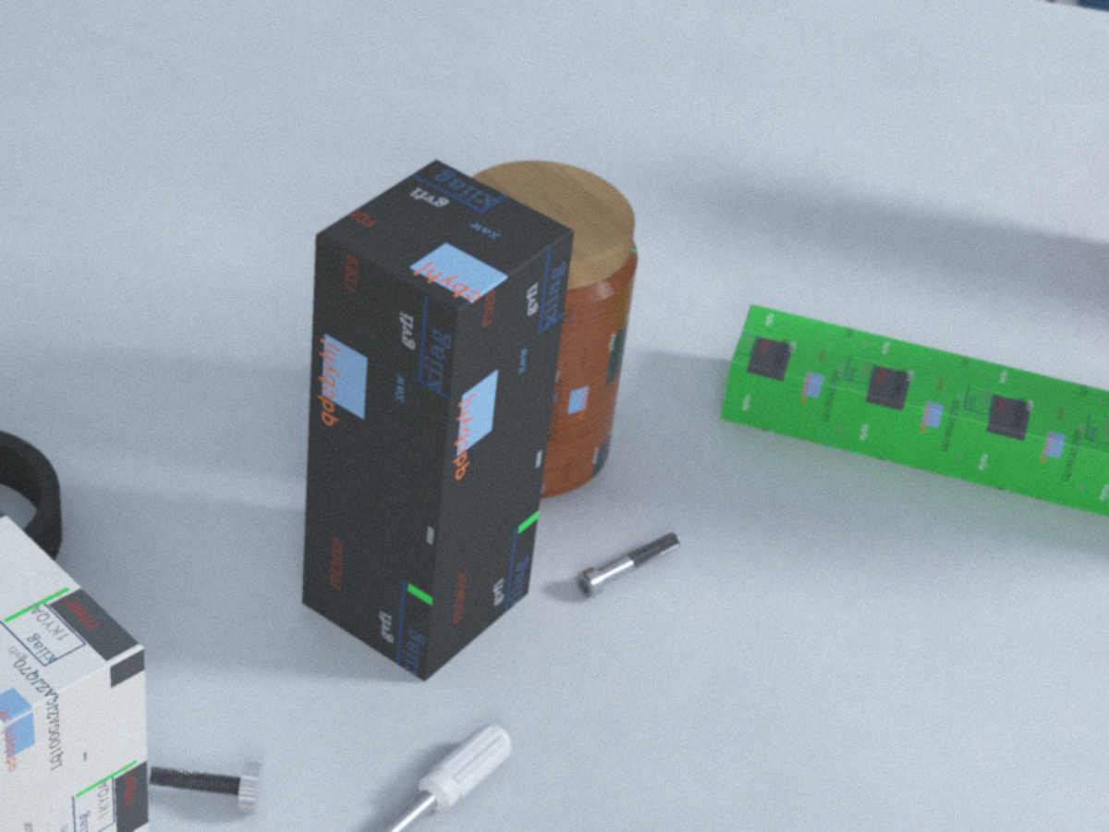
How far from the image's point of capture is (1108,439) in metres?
1.028

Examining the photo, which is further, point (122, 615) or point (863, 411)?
point (863, 411)

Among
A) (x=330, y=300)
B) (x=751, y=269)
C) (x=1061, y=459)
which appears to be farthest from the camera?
(x=751, y=269)

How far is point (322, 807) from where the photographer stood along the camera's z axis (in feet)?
2.846

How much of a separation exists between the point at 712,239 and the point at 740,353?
5.70 inches

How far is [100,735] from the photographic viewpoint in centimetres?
75.8

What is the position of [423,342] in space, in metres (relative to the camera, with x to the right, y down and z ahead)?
(-0.047, -0.027, 0.819)

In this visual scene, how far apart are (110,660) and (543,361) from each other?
21.8 centimetres

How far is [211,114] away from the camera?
122.5 cm

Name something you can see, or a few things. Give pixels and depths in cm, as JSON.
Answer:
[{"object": "bolt", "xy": [215, 783], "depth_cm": 85.6}, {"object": "screwdriver", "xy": [454, 776], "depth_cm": 86.6}]

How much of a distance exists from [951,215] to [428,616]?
1.497 feet

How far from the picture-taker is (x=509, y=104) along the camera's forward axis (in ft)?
4.138

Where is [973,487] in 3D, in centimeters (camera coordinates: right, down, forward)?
(19.4, 3.3, 104.9)

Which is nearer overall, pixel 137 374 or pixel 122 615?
pixel 122 615

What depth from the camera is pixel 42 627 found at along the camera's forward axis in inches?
29.56

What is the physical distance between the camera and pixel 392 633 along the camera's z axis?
919 mm

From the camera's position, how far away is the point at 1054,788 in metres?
0.912

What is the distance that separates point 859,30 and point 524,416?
567 millimetres
